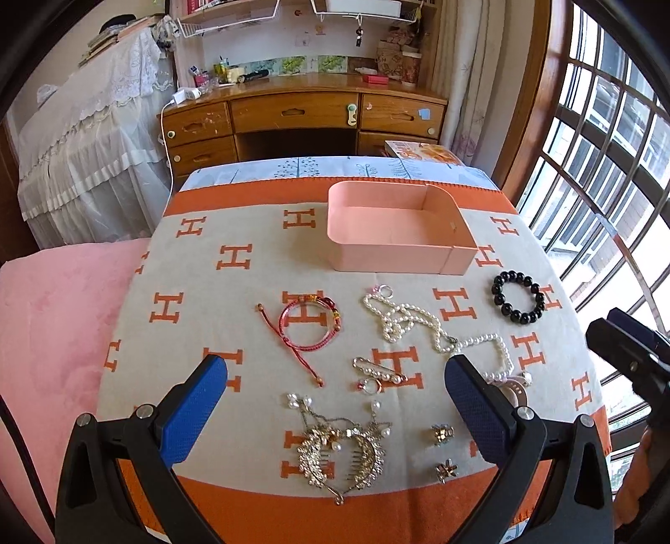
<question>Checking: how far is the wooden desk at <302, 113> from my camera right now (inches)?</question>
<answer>Approximately 32.1 in.</answer>
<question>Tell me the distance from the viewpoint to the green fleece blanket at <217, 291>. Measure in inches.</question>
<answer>I can't spot any green fleece blanket.</answer>
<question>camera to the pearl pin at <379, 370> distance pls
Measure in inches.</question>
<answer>9.4 in, roughly.</answer>
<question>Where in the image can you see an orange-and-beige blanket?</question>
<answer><201, 293></answer>
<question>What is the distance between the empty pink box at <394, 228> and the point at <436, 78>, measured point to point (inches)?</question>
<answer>Estimated: 37.6 in.</answer>
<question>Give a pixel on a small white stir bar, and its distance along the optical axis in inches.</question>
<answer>I don't see a small white stir bar.</answer>
